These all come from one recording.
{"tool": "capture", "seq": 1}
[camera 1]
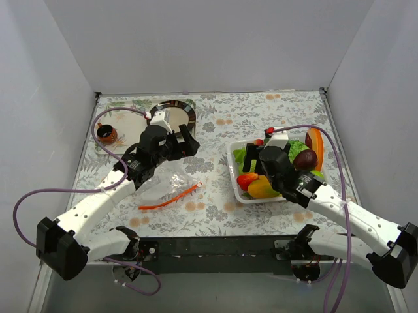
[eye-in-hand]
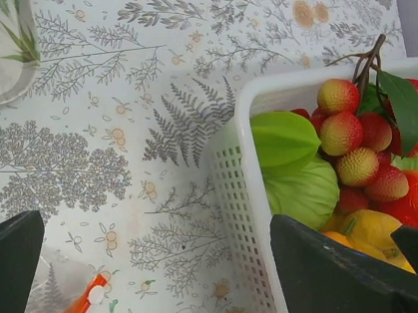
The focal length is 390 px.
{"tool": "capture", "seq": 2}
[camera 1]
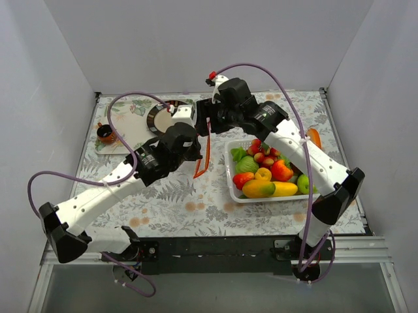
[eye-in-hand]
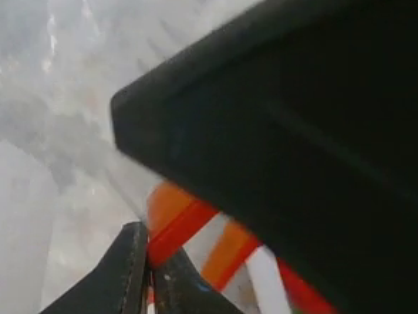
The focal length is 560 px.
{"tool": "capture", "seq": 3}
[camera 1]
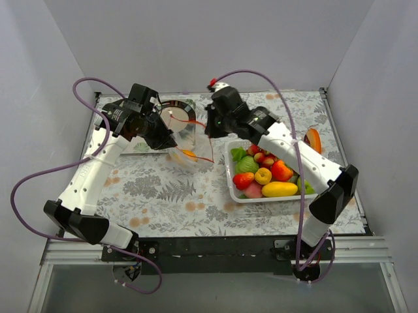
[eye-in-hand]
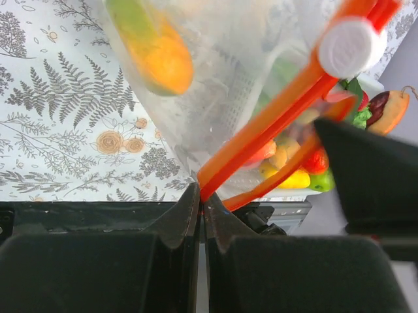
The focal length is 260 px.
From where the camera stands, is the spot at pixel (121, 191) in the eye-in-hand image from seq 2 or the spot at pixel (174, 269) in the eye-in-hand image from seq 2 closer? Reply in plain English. The spot at pixel (174, 269) in the eye-in-hand image from seq 2 sits closer.
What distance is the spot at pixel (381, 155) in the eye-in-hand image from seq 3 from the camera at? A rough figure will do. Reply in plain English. The spot at pixel (381, 155) in the eye-in-hand image from seq 3 sits about 17 cm away.
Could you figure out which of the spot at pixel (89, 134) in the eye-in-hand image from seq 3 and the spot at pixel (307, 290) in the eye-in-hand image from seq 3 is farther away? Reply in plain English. The spot at pixel (89, 134) in the eye-in-hand image from seq 3 is farther.
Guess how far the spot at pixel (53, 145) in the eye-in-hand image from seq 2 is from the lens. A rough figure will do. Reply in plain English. It's about 39 cm away.
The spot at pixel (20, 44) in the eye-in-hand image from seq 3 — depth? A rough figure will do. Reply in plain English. It's roughly 29 cm from the lens.
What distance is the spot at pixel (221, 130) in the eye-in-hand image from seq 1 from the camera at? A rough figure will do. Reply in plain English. 38 cm from the camera.
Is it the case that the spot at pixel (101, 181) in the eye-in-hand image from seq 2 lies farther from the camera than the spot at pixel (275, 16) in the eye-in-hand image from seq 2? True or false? true
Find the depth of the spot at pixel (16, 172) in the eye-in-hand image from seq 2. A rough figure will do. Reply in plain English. The spot at pixel (16, 172) in the eye-in-hand image from seq 2 sits about 37 cm away.
